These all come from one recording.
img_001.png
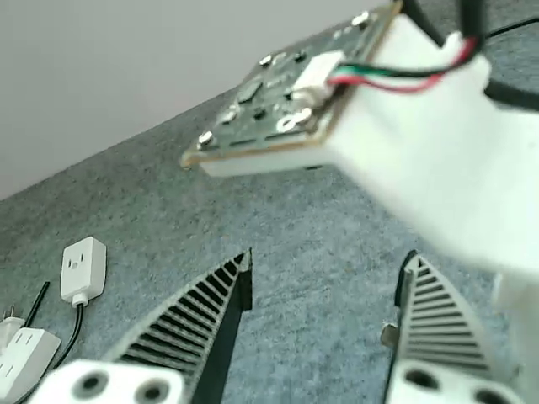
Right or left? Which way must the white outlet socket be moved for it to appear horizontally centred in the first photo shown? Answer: right
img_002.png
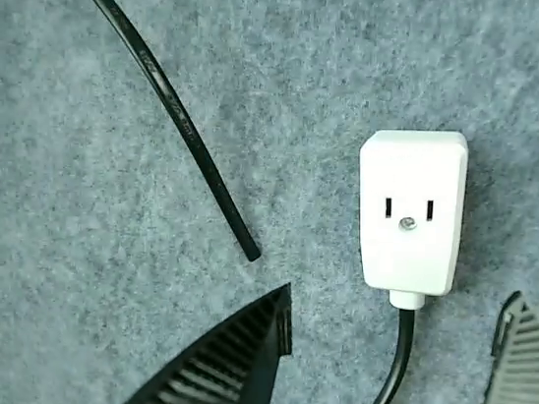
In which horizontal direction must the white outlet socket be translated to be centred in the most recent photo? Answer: left
